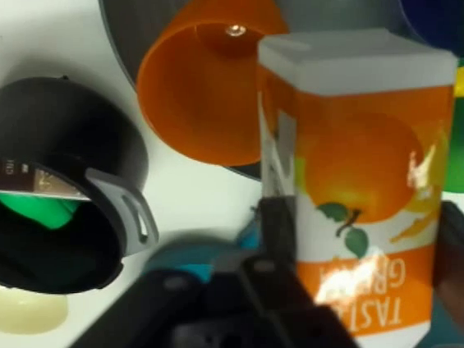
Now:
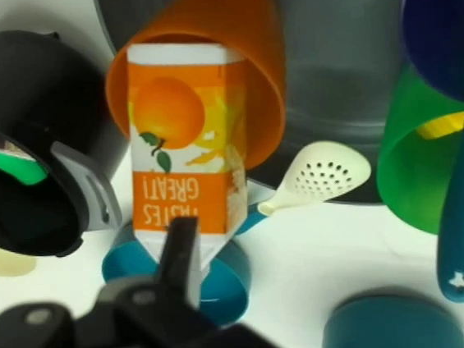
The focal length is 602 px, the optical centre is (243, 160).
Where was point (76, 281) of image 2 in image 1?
hidden
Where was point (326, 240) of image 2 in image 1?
hidden
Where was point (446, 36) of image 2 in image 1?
[436, 4]
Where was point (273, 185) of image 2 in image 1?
hidden
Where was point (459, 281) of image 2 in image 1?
out of view
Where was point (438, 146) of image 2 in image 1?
hidden
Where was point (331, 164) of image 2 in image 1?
hidden
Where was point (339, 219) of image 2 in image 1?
hidden
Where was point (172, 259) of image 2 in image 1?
on the gripper
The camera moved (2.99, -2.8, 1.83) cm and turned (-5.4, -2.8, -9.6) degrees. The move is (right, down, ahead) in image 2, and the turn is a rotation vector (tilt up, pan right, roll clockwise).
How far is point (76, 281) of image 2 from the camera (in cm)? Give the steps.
Same point in image 1: hidden, so can't triangulate
Depth ≈ 52.9 cm
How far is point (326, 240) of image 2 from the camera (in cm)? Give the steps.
Same point in image 1: hidden, so can't triangulate
Depth ≈ 43.0 cm
